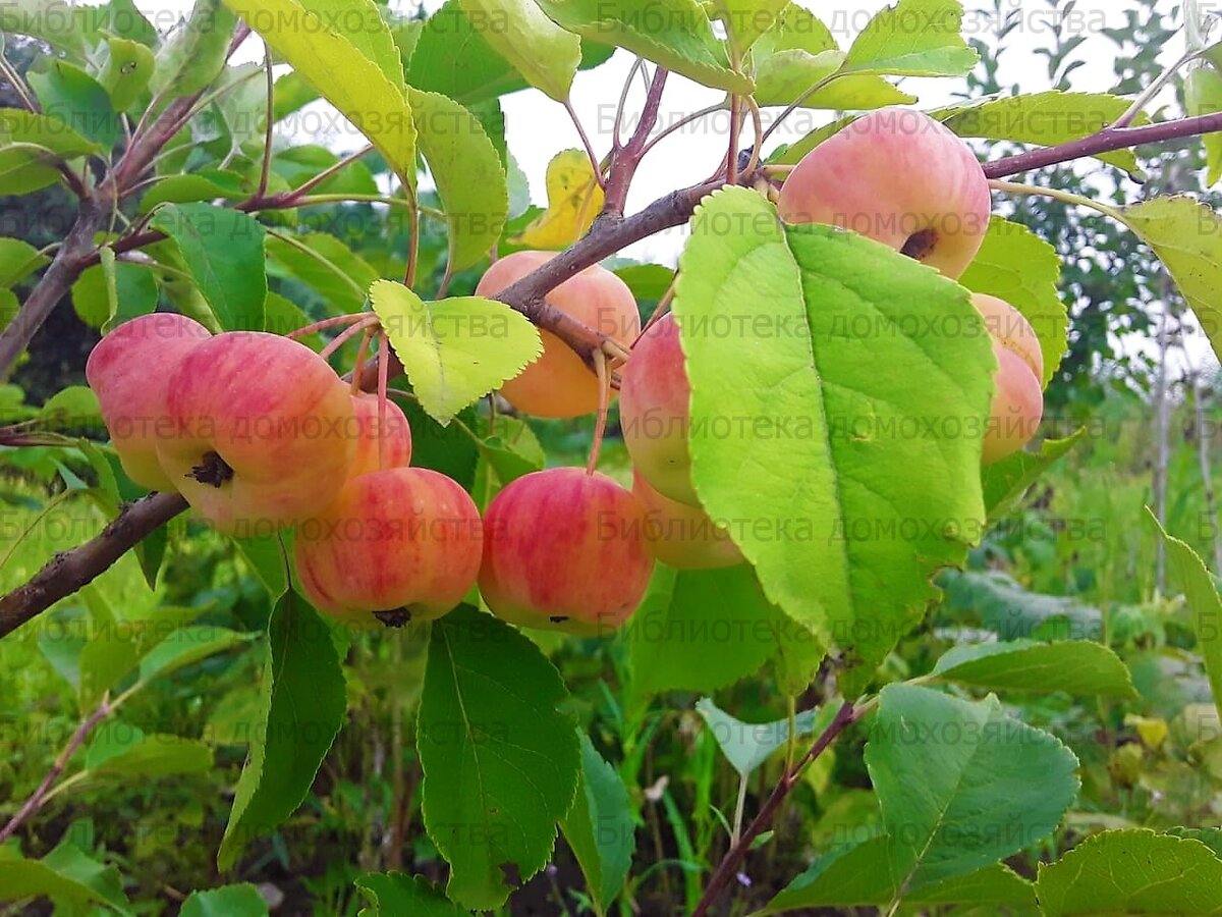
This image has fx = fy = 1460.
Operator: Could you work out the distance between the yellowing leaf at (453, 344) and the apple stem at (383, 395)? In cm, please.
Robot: ~5.1 centimetres
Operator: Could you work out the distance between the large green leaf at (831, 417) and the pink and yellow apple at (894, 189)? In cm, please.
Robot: ~7.4 centimetres
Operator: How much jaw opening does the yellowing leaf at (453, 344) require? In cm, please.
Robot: ~2.6 centimetres
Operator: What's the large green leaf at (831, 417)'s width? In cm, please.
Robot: ~5.5 centimetres
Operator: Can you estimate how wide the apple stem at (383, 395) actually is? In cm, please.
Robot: ~0.2 centimetres
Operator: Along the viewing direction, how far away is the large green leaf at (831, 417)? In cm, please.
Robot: ~25.9 centimetres
